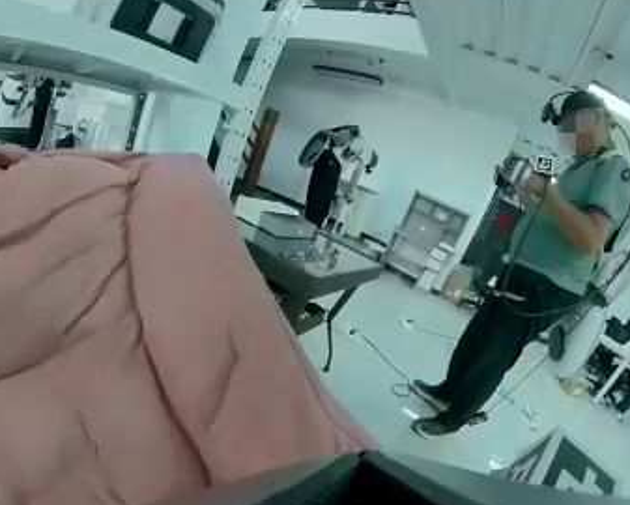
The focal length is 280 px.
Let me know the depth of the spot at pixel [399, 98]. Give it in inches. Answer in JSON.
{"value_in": 148.7}
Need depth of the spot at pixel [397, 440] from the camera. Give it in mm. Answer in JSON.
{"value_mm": 1080}
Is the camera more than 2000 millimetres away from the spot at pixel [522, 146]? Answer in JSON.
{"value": true}
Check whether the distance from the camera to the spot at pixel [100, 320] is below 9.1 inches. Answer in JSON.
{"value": false}
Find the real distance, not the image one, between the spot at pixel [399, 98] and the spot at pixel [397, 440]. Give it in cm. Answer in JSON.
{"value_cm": 418.1}
